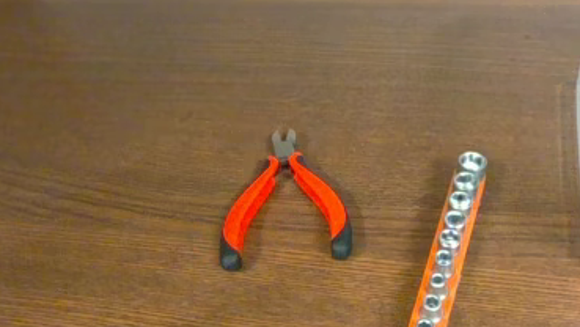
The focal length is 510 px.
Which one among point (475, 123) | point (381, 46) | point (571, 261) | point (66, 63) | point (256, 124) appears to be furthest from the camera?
point (66, 63)

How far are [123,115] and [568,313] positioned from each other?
32.7 cm

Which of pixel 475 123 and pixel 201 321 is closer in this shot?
pixel 201 321

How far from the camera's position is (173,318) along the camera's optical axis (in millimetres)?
262

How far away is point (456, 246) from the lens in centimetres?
24.7

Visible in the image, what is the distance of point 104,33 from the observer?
19.67 inches

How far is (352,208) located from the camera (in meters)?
0.296

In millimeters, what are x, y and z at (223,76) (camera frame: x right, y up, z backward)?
(-51, 68, -418)

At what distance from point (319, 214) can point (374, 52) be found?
173mm

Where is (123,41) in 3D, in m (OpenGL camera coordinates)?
(-0.147, 0.108, -0.484)

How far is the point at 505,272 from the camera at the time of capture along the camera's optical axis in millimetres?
247

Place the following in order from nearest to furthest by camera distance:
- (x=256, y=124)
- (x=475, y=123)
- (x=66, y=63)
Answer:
(x=475, y=123) < (x=256, y=124) < (x=66, y=63)

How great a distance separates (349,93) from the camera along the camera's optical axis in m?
0.378

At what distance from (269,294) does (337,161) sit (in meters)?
0.103

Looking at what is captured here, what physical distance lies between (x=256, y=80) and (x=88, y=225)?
0.540 ft

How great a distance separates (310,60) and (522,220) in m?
0.217

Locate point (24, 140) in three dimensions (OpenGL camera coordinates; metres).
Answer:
(-0.192, 0.016, -0.395)

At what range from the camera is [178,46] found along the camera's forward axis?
0.464 meters

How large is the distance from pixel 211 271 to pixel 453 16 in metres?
0.302

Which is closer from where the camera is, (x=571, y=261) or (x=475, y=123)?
(x=571, y=261)

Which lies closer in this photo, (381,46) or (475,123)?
(475,123)

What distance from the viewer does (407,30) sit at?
1.405ft

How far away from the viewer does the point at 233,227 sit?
0.938 ft
